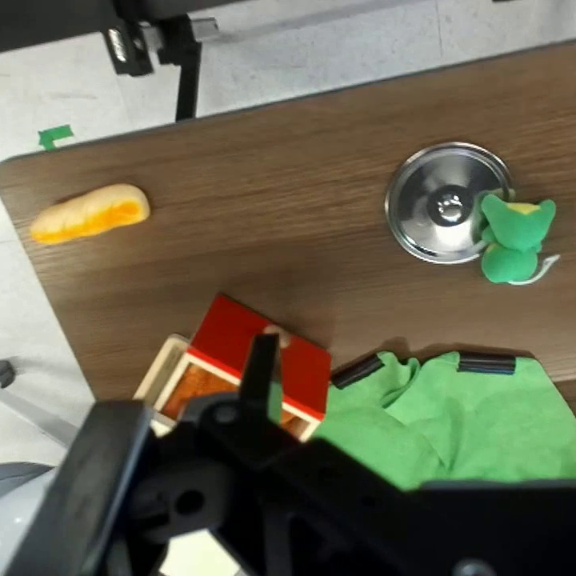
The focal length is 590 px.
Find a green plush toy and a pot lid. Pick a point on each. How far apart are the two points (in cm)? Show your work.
Green plush toy: at (515, 235), depth ≈ 43.8 cm
Pot lid: at (427, 203), depth ≈ 46.5 cm
Offset in the image plane ≈ 6.8 cm
Depth offset = 46.5 − 43.8 = 2.7 cm
Distance = √(offset in the image plane² + depth offset²) = √(6.8² + 2.7²) = 7.3 cm
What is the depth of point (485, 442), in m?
0.554
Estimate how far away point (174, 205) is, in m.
0.488
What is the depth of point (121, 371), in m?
0.572
